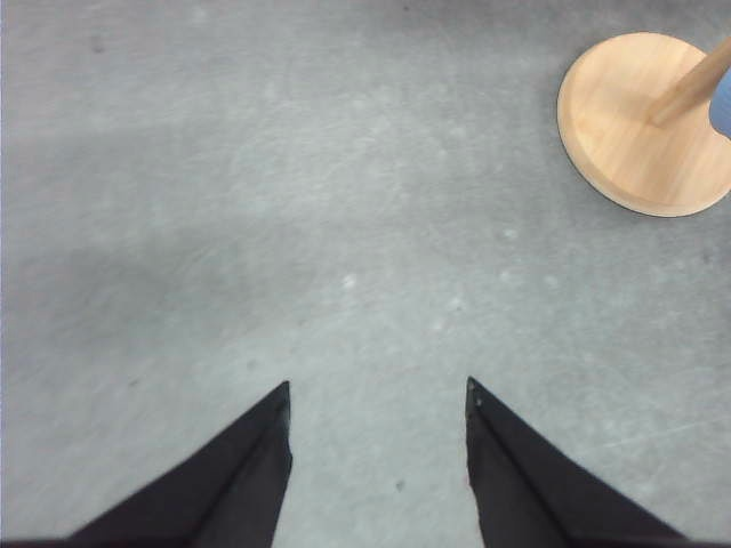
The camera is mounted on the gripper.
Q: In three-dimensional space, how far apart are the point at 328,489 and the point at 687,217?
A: Approx. 33.3 centimeters.
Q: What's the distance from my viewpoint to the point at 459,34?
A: Approx. 42.2 centimeters.
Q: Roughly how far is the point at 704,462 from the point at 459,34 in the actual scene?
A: Approx. 36.7 centimeters.
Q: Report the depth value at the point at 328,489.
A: Approx. 33.4 centimeters.
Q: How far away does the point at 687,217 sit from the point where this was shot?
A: Approx. 40.4 centimeters.
